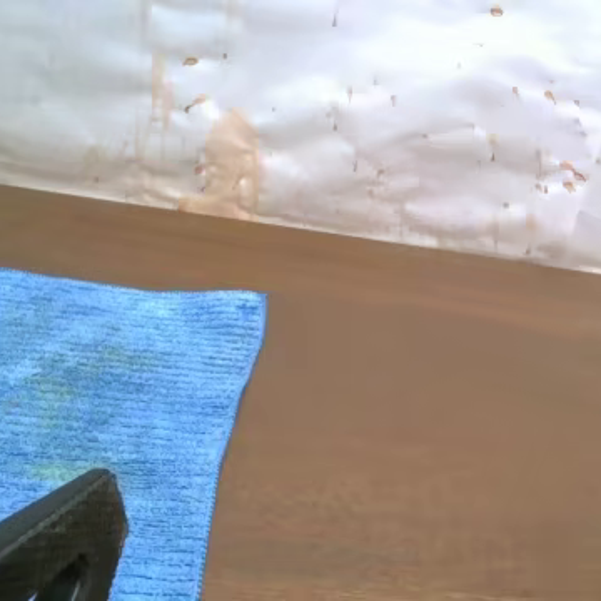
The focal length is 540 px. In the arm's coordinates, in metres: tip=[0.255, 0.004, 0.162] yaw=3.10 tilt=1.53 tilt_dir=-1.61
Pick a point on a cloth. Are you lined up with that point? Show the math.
Cloth: pixel (22, 378)
Spot straight below the gripper: below the image
Offset right in the image: about -0.201 m
Offset up in the image: about 0.196 m
Image right, in the arm's axes = (cos(yaw), sin(yaw)) = (cos(3.10), sin(3.10)) = (-0.999, 0.042)
Image up, in the arm's axes = (-sin(yaw), cos(yaw)) = (-0.042, -0.999)
Move = offset right * image right + offset up * image up = -0.201 * (-0.999, 0.042) + 0.196 * (-0.042, -0.999) = (0.193, -0.204) m
Target = tip + move = (0.255, 0.004) + (0.193, -0.204) = (0.448, -0.200) m
Distance to move = sqrt(0.193^2 + (-0.204)^2) = 0.281 m
Lined up (within 0.02 m)? 0.281 >= 0.02, so no
